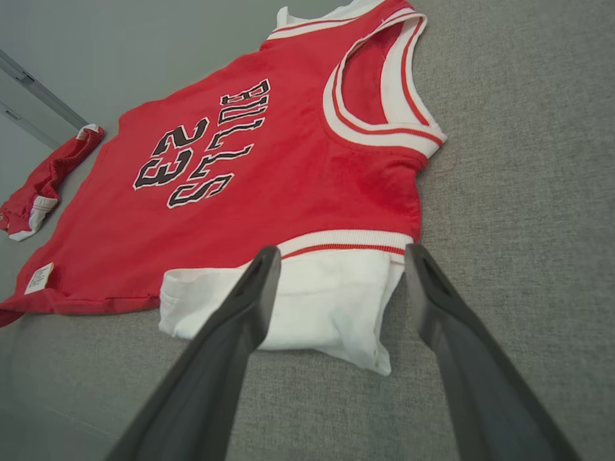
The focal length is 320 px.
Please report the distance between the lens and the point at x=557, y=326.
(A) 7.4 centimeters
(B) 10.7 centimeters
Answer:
B
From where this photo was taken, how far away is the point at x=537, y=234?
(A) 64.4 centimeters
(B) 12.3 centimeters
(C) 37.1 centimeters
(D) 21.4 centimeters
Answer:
B
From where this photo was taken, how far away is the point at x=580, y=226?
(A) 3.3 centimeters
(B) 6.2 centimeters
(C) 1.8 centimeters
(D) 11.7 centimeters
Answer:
D
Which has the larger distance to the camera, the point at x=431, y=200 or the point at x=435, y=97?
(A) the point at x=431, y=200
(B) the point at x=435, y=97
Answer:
B
